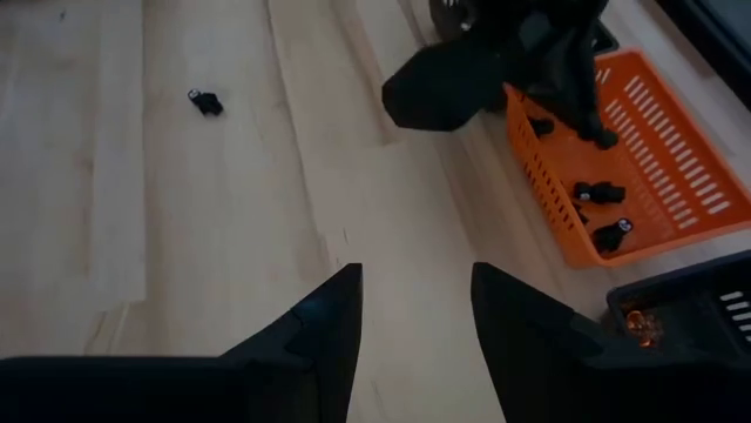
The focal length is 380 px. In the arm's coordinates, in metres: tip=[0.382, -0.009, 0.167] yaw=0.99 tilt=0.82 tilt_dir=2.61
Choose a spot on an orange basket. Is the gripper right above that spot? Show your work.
Orange basket: pixel (641, 140)
Spot straight below the gripper: (407, 352)
Offset right in the picture: about 0.191 m
Offset up in the picture: about 0.155 m
Picture right, in the arm's axes = (cos(yaw), sin(yaw)) = (cos(0.99), sin(0.99)) = (0.549, 0.836)
Picture up, in the arm's axes = (-sin(yaw), cos(yaw)) = (-0.836, 0.549)
Move = offset right * picture right + offset up * picture up = 0.191 * (0.549, 0.836) + 0.155 * (-0.836, 0.549) = (-0.025, 0.245) m
New position = tip + move = (0.382, -0.009) + (-0.025, 0.245) = (0.357, 0.236) m
Distance to move = sqrt((-0.025)^2 + 0.245^2) = 0.246 m
Lined up (within 0.02 m)? 0.246 >= 0.02, so no
